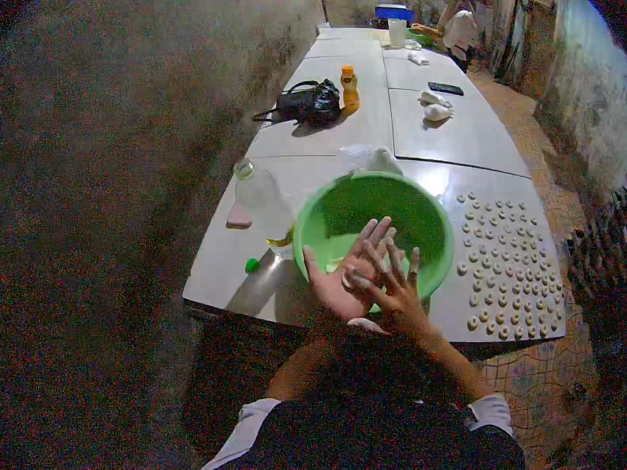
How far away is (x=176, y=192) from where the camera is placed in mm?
589

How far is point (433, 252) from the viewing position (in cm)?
39.2

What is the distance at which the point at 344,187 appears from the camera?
50.2 cm

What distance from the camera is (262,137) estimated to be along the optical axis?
835 millimetres

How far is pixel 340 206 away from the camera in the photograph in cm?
50.3

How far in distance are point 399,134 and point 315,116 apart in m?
0.30

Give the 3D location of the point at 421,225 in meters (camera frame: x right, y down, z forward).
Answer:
(0.204, -0.019, 0.424)

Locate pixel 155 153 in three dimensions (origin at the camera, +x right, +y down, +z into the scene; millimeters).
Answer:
(-490, -260, 599)

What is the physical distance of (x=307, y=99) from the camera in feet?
2.75

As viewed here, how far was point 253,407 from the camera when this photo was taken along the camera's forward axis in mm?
279

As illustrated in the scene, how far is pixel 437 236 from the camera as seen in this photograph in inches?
15.73

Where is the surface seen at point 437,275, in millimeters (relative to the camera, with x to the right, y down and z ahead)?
(215, 69, 374)

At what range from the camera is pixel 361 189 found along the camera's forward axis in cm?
48.8
